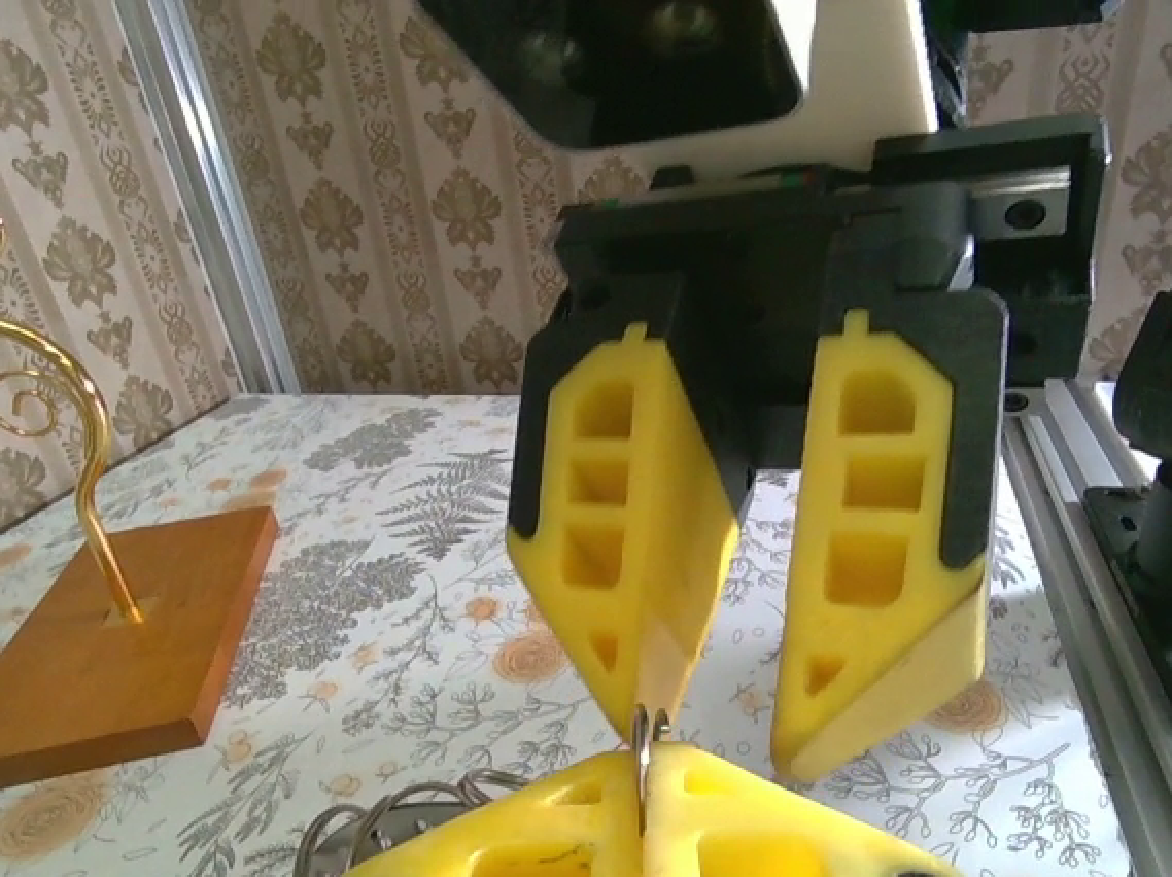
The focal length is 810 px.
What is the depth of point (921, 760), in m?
0.33
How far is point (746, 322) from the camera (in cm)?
14.6
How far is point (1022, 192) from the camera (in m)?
0.12
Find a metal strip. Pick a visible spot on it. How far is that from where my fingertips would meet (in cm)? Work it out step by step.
Where the fingertips would meet: at (644, 788), depth ≈ 9.4 cm
Metal strip: at (231, 268), depth ≈ 78.1 cm
Ahead = object depth - fingertip depth = 78.1 - 9.4 = 68.7 cm
Right of the fingertips ≈ -39.1 cm
Down from the fingertips ≈ -25.7 cm
Straight-line distance = sqrt(ahead^2 + right^2 + down^2) = sqrt(68.7^2 + (-39.1)^2 + (-25.7)^2) = 83.1 cm
